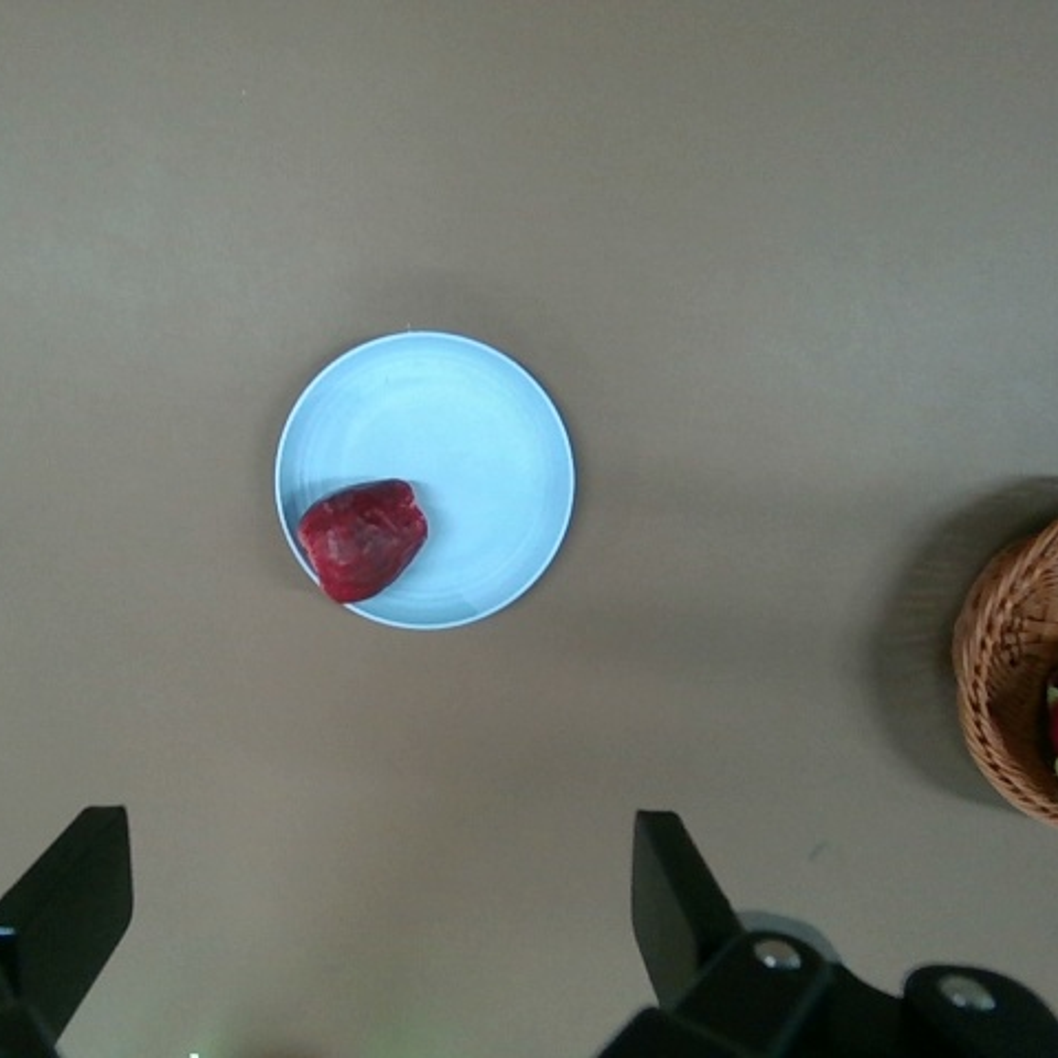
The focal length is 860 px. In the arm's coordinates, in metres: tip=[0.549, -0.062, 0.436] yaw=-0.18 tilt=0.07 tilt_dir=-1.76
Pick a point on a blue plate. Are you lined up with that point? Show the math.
Blue plate: at (461, 430)
Where the gripper would land: (419, 540)
Error right in the picture ≈ 0.029 m
Error up in the picture ≈ 0.067 m
Picture right, in the arm's axes = (cos(yaw), sin(yaw)) = (cos(-0.18), sin(-0.18)) = (0.984, -0.179)
Picture up, in the arm's axes = (-sin(yaw), cos(yaw)) = (0.179, 0.984)
Move = error right × picture right + error up × picture up = 0.029 × (0.984, -0.179) + 0.067 × (0.179, 0.984) = (0.041, 0.061) m
Target = tip + move = (0.549, -0.062) + (0.041, 0.061) = (0.590, -0.001) m
Distance to move = √(0.041² + 0.061²) = 0.073 m
Lined up (within 0.02 m)? 0.073 ≥ 0.02, so no
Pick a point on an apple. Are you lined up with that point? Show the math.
Apple: at (364, 541)
Where the gripper would land: (419, 540)
Error right in the picture ≈ -0.032 m
Error up in the picture ≈ 0.003 m
Picture right, in the arm's axes = (cos(yaw), sin(yaw)) = (cos(-0.18), sin(-0.18)) = (0.984, -0.179)
Picture up, in the arm's axes = (-sin(yaw), cos(yaw)) = (0.179, 0.984)
Move = error right × picture right + error up × picture up = -0.032 × (0.984, -0.179) + 0.003 × (0.179, 0.984) = (-0.031, 0.009) m
Target = tip + move = (0.549, -0.062) + (-0.031, 0.009) = (0.518, -0.053) m
Distance to move = √((-0.031)² + 0.009²) = 0.032 m
Lined up (within 0.02 m)? 0.032 ≥ 0.02, so no
